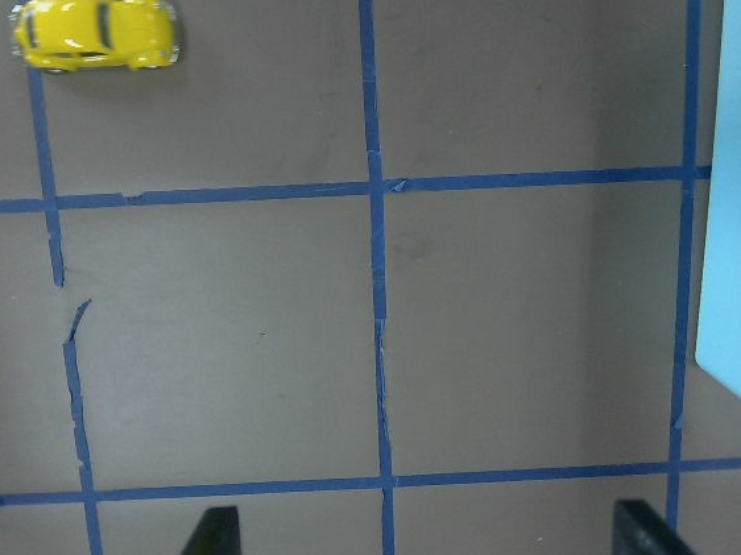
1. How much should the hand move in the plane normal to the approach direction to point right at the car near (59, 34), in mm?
Left by 228 mm, up by 211 mm.
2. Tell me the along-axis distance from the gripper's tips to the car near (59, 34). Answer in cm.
27.3 cm.
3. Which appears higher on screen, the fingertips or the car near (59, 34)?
The car near (59, 34).
